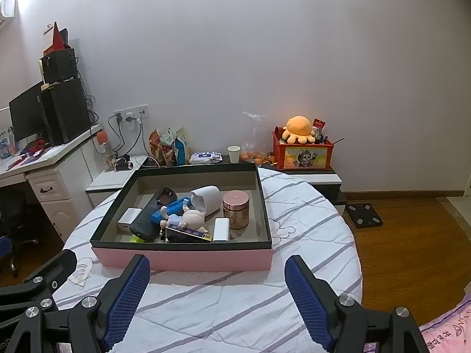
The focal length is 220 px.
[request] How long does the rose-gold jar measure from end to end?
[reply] 6.8 cm
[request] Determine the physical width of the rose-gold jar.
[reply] 4.3 cm
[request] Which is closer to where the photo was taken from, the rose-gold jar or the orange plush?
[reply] The rose-gold jar
